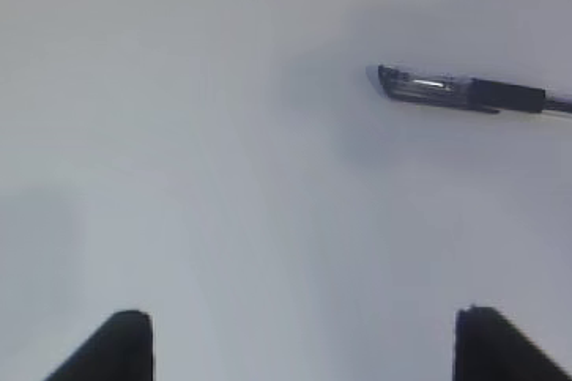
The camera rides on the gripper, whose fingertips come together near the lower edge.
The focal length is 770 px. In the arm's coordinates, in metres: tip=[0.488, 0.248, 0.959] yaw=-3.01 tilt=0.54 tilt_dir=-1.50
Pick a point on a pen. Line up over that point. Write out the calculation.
Pen: pixel (476, 95)
Where the gripper would land: (278, 322)
Error right in the picture ≈ 0.079 m
Error up in the picture ≈ 0.091 m
Picture right, in the arm's axes = (cos(yaw), sin(yaw)) = (cos(-3.01), sin(-3.01)) = (-0.991, -0.131)
Picture up, in the arm's axes = (-sin(yaw), cos(yaw)) = (0.131, -0.991)
Move = error right × picture right + error up × picture up = 0.079 × (-0.991, -0.131) + 0.091 × (0.131, -0.991) = (-0.066, -0.101) m
Goal = tip + move = (0.488, 0.248) + (-0.066, -0.101) = (0.422, 0.147) m
Distance to move = √((-0.066)² + (-0.101)²) = 0.121 m
Lined up before the move (within 0.02 m)? 0.121 ≥ 0.02, so no
